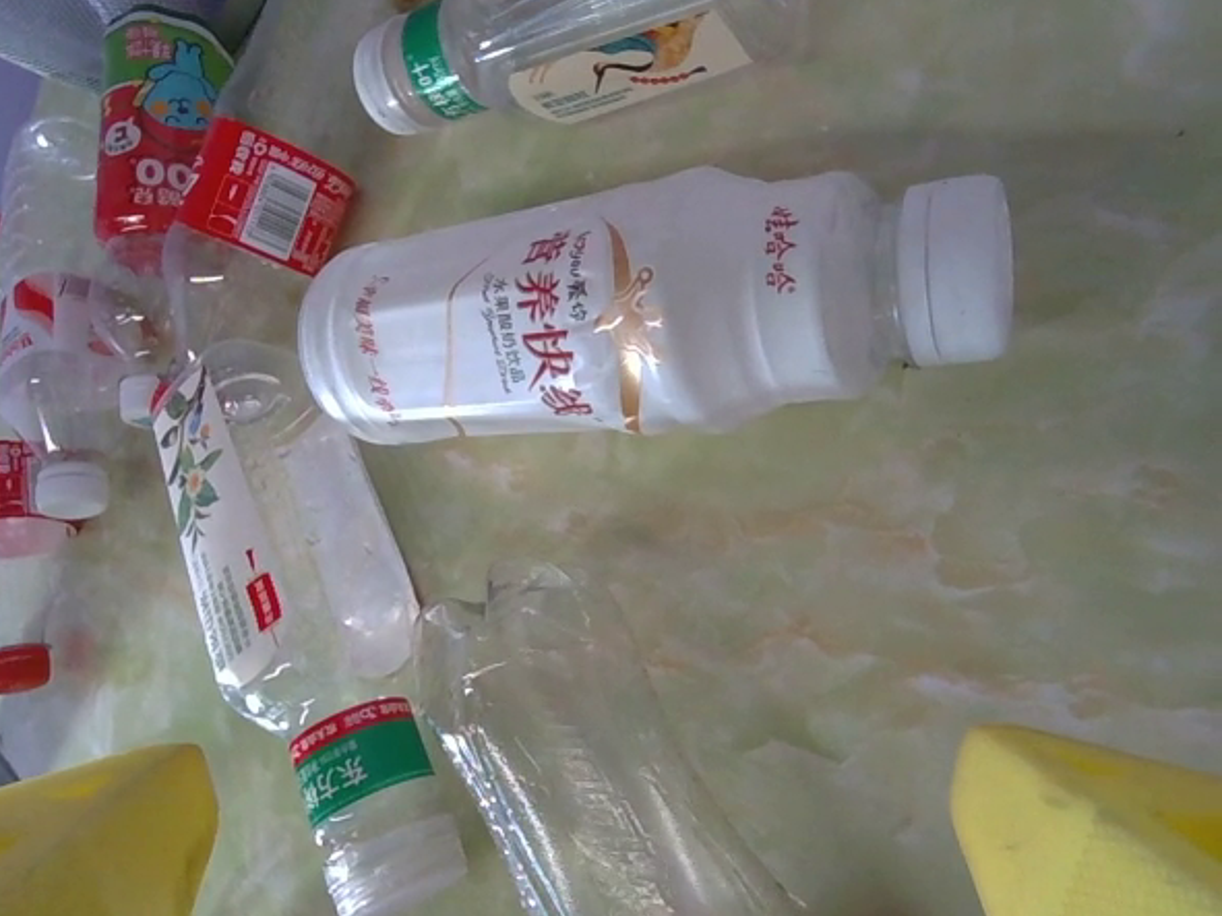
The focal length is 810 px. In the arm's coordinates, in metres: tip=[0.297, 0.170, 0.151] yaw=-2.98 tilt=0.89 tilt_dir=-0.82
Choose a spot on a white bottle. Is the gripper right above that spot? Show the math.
White bottle: at (706, 296)
Where the gripper would land: (890, 714)
Offset right in the image ≈ -0.012 m
Offset up in the image ≈ 0.092 m
Image right, in the arm's axes = (cos(yaw), sin(yaw)) = (cos(-2.98), sin(-2.98)) = (-0.987, -0.161)
Image up, in the arm's axes = (-sin(yaw), cos(yaw)) = (0.161, -0.987)
Move = offset right × image right + offset up × image up = -0.012 × (-0.987, -0.161) + 0.092 × (0.161, -0.987) = (0.027, -0.089) m
Goal = tip + move = (0.297, 0.170) + (0.027, -0.089) = (0.324, 0.081) m
Distance to move = √(0.027² + (-0.089)²) = 0.093 m
Lined up (within 0.02 m)? 0.093 ≥ 0.02, so no
